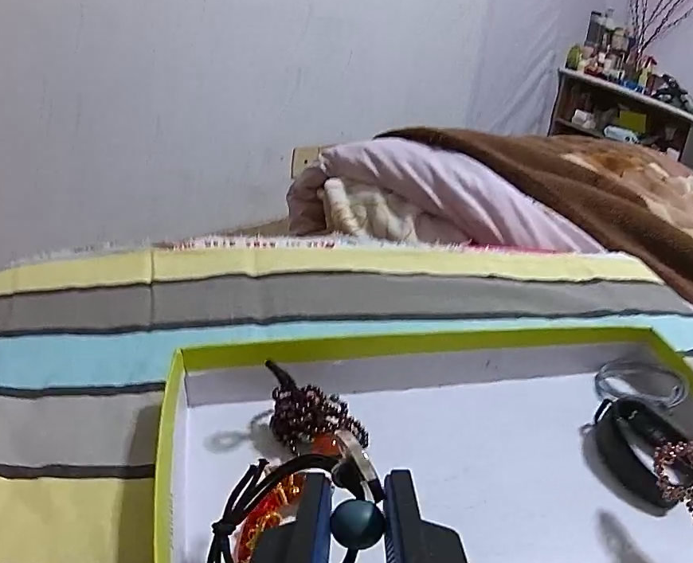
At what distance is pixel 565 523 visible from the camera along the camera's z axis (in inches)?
6.90

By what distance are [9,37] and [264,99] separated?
69.7 centimetres

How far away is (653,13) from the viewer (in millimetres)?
1946

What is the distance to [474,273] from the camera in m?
0.365

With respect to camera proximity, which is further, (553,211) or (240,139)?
(240,139)

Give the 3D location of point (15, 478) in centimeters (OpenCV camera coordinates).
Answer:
(-14.4, 7.8, 16.3)

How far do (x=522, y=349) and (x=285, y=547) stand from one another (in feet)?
0.655

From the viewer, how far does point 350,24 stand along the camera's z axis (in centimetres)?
131.1

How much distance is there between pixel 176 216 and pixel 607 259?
1090 mm

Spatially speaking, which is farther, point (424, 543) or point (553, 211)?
point (553, 211)

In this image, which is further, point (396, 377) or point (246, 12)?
point (246, 12)

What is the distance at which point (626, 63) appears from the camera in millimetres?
2096

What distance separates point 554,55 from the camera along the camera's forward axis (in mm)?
2019

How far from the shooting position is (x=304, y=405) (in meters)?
0.197

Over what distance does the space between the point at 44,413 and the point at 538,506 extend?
0.767ft

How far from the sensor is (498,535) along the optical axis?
16.9cm

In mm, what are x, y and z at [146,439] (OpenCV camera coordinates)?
(-90, 68, 196)
